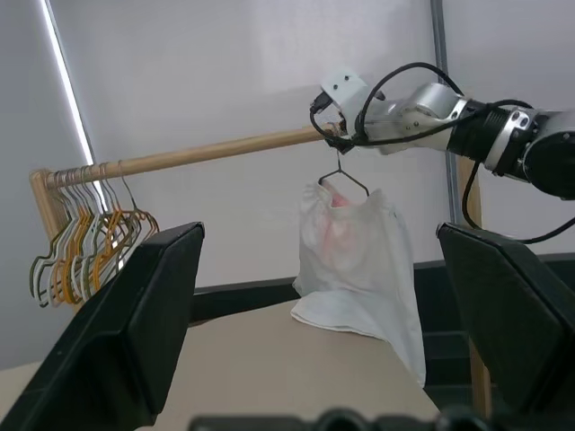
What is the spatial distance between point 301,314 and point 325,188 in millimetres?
258

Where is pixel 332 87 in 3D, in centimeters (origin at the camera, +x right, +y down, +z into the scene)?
(5.8, -17.0, 47.0)

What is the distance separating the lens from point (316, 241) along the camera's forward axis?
2.412 feet

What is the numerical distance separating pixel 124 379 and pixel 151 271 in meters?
0.020

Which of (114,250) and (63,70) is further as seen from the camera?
(63,70)

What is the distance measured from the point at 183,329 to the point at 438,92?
1.223ft

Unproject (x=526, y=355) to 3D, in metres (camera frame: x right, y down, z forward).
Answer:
(0.046, 0.027, 0.068)

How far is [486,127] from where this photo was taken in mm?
348

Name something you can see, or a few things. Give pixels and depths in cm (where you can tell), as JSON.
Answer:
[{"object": "wire hanger", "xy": [341, 175]}, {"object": "wooden rail", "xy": [216, 150], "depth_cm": 67.7}]

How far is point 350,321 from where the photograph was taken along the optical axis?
1.962 feet

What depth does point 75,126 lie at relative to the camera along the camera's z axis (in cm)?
124.3

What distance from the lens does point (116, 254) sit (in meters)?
0.622

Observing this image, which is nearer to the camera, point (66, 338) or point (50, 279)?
point (66, 338)

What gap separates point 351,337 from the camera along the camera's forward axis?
0.557 meters

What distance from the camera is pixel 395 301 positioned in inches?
23.71

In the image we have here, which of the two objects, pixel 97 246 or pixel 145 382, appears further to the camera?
pixel 97 246

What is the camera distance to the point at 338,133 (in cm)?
55.7

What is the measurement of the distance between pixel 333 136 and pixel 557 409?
0.479 meters
